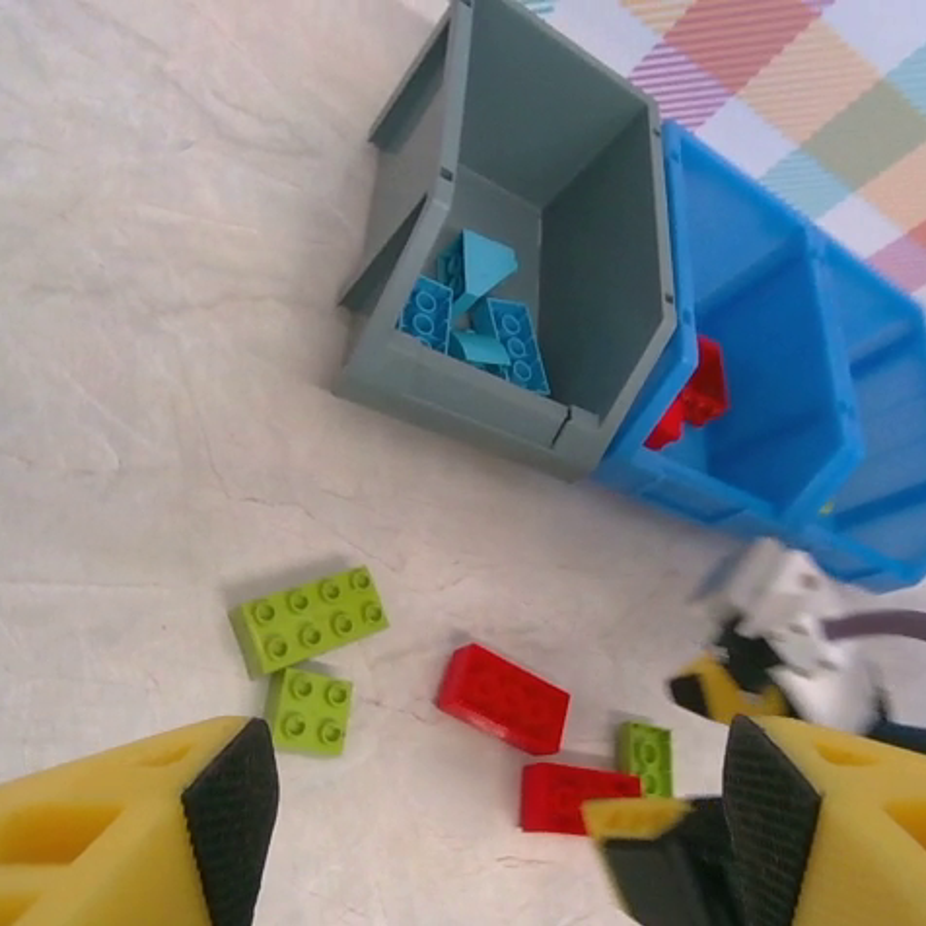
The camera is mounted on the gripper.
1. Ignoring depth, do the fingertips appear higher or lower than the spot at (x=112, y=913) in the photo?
The fingertips are higher in the photo.
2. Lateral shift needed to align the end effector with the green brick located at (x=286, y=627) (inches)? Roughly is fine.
4 in to the left, roughly.
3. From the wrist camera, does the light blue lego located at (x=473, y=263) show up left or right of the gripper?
The answer is left.
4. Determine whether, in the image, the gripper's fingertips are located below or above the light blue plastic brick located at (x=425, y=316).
In the image, the gripper's fingertips are below the light blue plastic brick located at (x=425, y=316).
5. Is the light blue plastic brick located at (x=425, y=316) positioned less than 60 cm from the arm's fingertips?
Yep
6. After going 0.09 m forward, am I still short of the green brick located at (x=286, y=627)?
Yep
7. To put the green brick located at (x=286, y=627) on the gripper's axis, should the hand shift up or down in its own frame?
It's down.
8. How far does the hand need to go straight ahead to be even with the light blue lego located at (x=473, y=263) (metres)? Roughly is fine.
0.40 m in the pointing direction.
